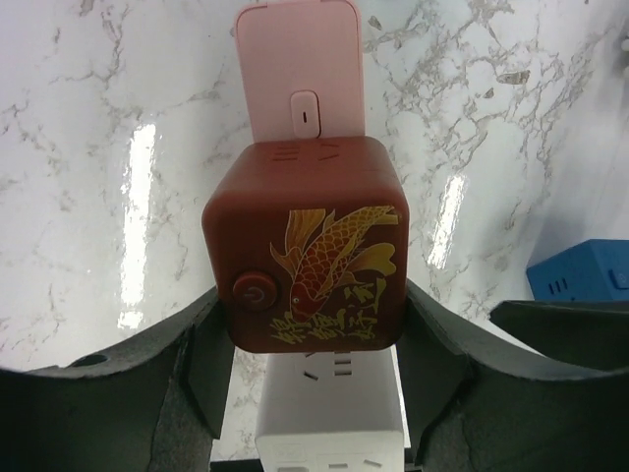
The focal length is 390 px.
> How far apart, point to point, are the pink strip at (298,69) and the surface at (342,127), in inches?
1
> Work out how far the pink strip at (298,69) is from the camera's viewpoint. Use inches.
5
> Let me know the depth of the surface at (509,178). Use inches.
11
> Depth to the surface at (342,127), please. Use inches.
6
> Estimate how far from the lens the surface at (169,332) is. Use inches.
4
